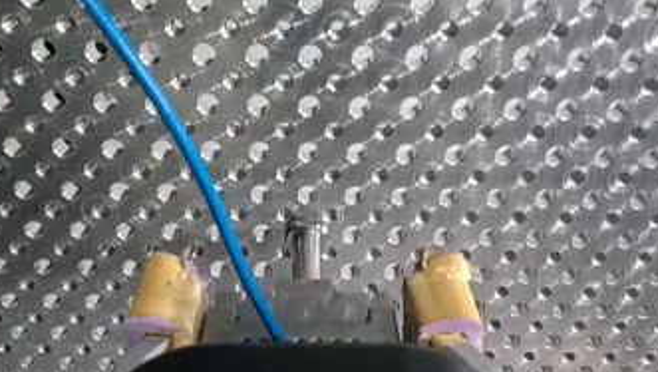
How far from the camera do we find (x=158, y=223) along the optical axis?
262 mm

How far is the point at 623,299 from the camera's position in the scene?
11.52 inches

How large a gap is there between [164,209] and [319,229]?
6.8 centimetres

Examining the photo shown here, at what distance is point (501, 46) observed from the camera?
23.0cm

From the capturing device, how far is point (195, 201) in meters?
0.26

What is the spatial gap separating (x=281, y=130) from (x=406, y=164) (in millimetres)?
54

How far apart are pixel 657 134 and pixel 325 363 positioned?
0.22 meters

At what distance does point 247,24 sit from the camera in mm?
222

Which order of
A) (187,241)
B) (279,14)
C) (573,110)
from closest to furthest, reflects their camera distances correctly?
(279,14)
(573,110)
(187,241)

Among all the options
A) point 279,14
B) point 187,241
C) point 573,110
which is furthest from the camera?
point 187,241

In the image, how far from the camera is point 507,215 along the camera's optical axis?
0.874ft

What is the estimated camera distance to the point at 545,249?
27.6 centimetres

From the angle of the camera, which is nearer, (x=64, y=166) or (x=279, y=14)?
(x=279, y=14)

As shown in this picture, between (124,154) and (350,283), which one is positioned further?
(350,283)

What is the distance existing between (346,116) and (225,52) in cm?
5.4

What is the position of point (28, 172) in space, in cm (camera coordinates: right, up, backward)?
(-12.7, 0.6, -24.8)

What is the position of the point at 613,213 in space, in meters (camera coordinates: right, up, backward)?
(0.123, -0.012, -0.268)

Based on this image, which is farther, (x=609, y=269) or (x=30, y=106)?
(x=609, y=269)

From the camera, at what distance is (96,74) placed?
0.23 metres

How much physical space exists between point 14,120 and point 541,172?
0.22 meters

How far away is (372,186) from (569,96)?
8.5cm

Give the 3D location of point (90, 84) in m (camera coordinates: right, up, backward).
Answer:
(-0.093, 0.040, -0.230)

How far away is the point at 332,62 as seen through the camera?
0.754 ft
